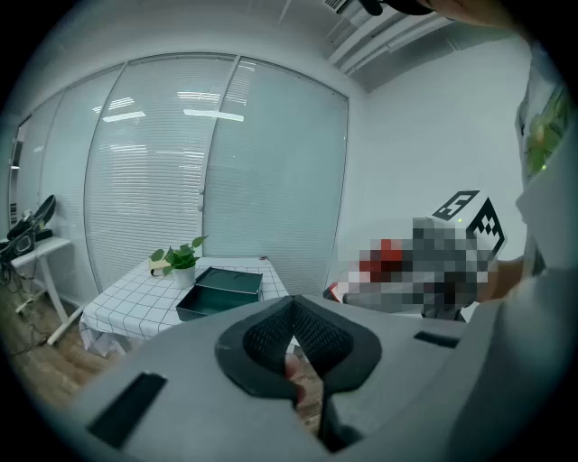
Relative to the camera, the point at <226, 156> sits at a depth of 31.2 in.
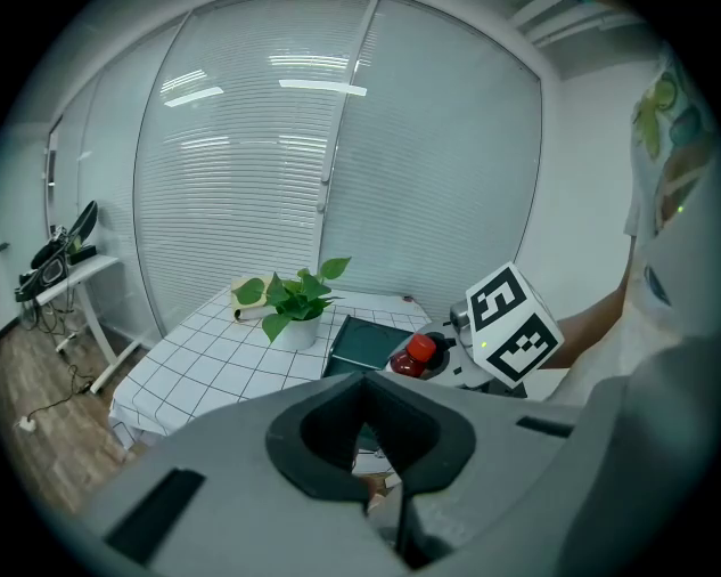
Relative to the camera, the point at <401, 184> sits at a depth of 24.4 in.
